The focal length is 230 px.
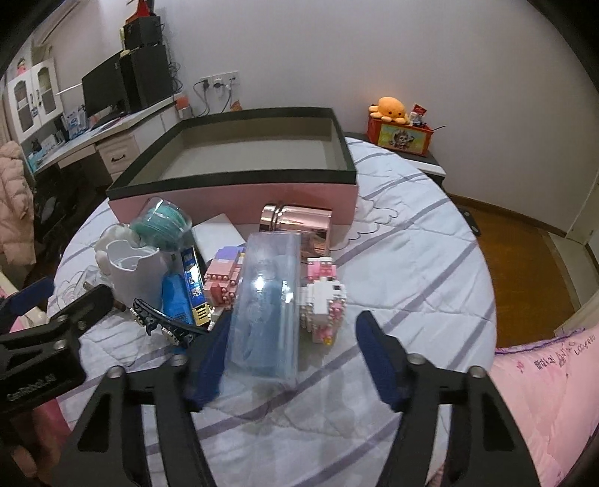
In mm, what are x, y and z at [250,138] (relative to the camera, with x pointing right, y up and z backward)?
(-79, 209, -363)

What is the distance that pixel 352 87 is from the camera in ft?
3.179

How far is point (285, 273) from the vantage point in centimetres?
11.9

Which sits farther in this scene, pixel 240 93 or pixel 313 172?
pixel 240 93

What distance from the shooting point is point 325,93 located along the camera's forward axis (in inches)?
39.93

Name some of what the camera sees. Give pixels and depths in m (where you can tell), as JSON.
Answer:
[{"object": "clear plastic case", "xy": [268, 300]}, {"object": "pink box", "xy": [240, 199], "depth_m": 0.204}]

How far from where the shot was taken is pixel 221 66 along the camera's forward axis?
91.1 centimetres

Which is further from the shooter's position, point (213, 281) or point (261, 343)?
point (213, 281)

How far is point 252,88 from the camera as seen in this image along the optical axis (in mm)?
1023

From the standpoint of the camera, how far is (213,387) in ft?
0.242

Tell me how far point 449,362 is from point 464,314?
0.156 ft

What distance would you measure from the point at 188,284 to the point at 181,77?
1.479 m

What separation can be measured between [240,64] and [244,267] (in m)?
1.340

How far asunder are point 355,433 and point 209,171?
334mm

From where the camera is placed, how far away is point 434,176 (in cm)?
92.9

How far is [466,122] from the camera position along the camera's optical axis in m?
0.934

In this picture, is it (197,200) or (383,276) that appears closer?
(383,276)

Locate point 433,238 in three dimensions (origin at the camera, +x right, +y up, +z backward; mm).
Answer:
(142, 19, -206)
